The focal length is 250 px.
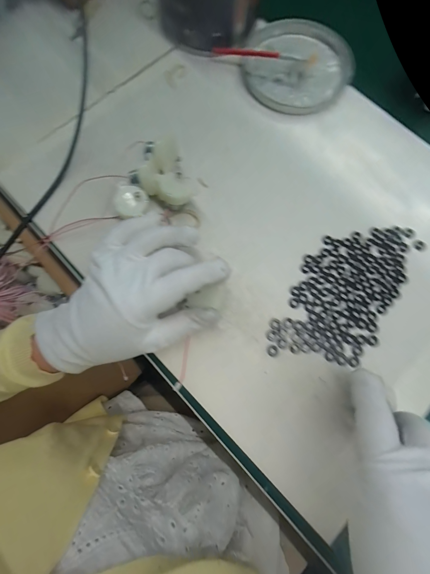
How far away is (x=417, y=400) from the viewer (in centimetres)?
22.7

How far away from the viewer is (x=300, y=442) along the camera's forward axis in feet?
0.721

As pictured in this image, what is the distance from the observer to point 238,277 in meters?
0.247

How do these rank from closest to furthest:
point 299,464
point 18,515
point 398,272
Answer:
point 18,515 < point 299,464 < point 398,272

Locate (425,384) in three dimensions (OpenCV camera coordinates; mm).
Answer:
(194, 89, 231)

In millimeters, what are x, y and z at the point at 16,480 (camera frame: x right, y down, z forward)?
(-138, 135, 174)

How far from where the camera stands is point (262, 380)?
0.756 ft

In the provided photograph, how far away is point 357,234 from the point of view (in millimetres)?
265

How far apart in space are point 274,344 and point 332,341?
5.7cm

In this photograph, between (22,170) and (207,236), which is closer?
(207,236)

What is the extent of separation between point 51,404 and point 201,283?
0.268m

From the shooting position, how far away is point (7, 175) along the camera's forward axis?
28.1 centimetres

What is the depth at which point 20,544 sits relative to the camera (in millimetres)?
147

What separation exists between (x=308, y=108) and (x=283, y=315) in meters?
0.252

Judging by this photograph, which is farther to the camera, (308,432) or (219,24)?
(219,24)

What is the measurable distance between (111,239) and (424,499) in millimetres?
260

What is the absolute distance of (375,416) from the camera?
6.75 inches

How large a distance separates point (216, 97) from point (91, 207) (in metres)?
0.194

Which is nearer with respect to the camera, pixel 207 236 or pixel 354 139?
pixel 207 236

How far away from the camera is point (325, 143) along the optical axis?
0.295m

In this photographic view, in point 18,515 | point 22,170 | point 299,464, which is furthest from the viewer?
point 22,170

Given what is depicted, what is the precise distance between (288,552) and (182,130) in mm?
560

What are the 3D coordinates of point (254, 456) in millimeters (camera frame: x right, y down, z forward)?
(35, 147, 219)
